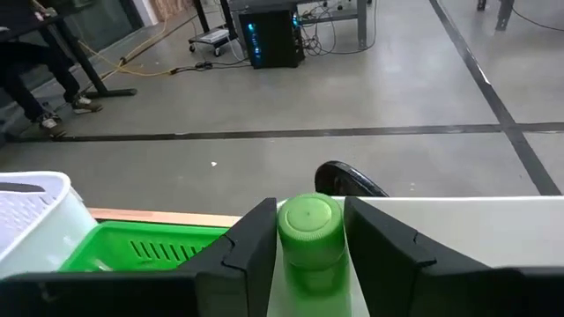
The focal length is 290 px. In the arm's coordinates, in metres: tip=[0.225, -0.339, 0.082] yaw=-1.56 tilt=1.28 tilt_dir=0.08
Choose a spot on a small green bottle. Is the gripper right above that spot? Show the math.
Small green bottle: pixel (308, 231)
Going straight down, the gripper lands at: (315, 206)
Error right in the image ≈ -0.002 m
Error up in the image ≈ -0.016 m
Image right, in the arm's axes = (cos(yaw), sin(yaw)) = (cos(-1.56), sin(-1.56)) = (0.011, -1.000)
Image up, in the arm's axes = (-sin(yaw), cos(yaw)) = (1.000, 0.011)
Move = error right · image right + error up · image up = -0.002 · (0.011, -1.000) + (-0.016) · (1.000, 0.011) = (-0.016, 0.002) m
Target = tip + move = (0.225, -0.339) + (-0.016, 0.002) = (0.209, -0.337) m
Distance to move = √((-0.016)² + 0.002²) = 0.016 m
Lined up (within 0.02 m)? 0.016 < 0.02, so yes
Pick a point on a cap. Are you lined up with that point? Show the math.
Cap: pixel (308, 263)
Going straight down, the gripper lands at: (315, 206)
Error right in the image ≈ -0.004 m
Error up in the image ≈ -0.021 m
Image right, in the arm's axes = (cos(yaw), sin(yaw)) = (cos(-1.56), sin(-1.56)) = (0.011, -1.000)
Image up, in the arm's axes = (-sin(yaw), cos(yaw)) = (1.000, 0.011)
Move = error right · image right + error up · image up = -0.004 · (0.011, -1.000) + (-0.021) · (1.000, 0.011) = (-0.021, 0.004) m
Target = tip + move = (0.225, -0.339) + (-0.021, 0.004) = (0.204, -0.335) m
Distance to move = √((-0.021)² + 0.004²) = 0.021 m
Lined up (within 0.02 m)? 0.021 ≥ 0.02, so no
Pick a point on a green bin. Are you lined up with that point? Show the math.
Green bin: pixel (141, 246)
Going straight down, the gripper lands at: (315, 206)
Error right in the image ≈ -0.113 m
Error up in the image ≈ 0.029 m, after correcting for the viewing angle (in raw pixels, the point is below the landing spot)
Image right, in the arm's axes = (cos(yaw), sin(yaw)) = (cos(-1.56), sin(-1.56)) = (0.011, -1.000)
Image up, in the arm's axes = (-sin(yaw), cos(yaw)) = (1.000, 0.011)
Move = error right · image right + error up · image up = -0.113 · (0.011, -1.000) + 0.029 · (1.000, 0.011) = (0.028, 0.113) m
Target = tip + move = (0.225, -0.339) + (0.028, 0.113) = (0.253, -0.226) m
Distance to move = √(0.028² + 0.113²) = 0.116 m
Lined up (within 0.02 m)? 0.116 ≥ 0.02, so no
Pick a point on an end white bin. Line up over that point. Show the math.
End white bin: pixel (44, 229)
Going straight down, the gripper lands at: (315, 206)
Error right in the image ≈ -0.138 m
Error up in the image ≈ 0.015 m, after correcting for the viewing angle (in raw pixels, the point is below the landing spot)
Image right, in the arm's axes = (cos(yaw), sin(yaw)) = (cos(-1.56), sin(-1.56)) = (0.011, -1.000)
Image up, in the arm's axes = (-sin(yaw), cos(yaw)) = (1.000, 0.011)
Move = error right · image right + error up · image up = -0.138 · (0.011, -1.000) + 0.015 · (1.000, 0.011) = (0.013, 0.138) m
Target = tip + move = (0.225, -0.339) + (0.013, 0.138) = (0.238, -0.201) m
Distance to move = √(0.013² + 0.138²) = 0.139 m
Lined up already (within 0.02 m)? 0.139 ≥ 0.02, so no
